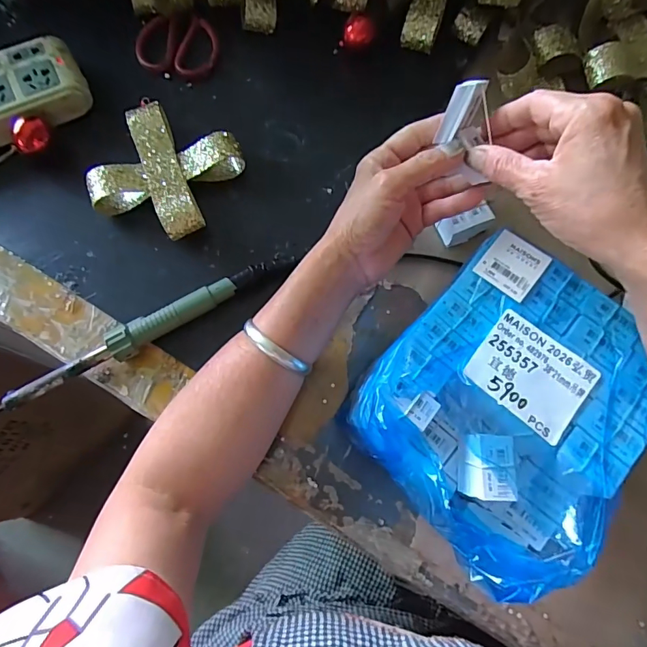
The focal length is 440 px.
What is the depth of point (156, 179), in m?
0.367
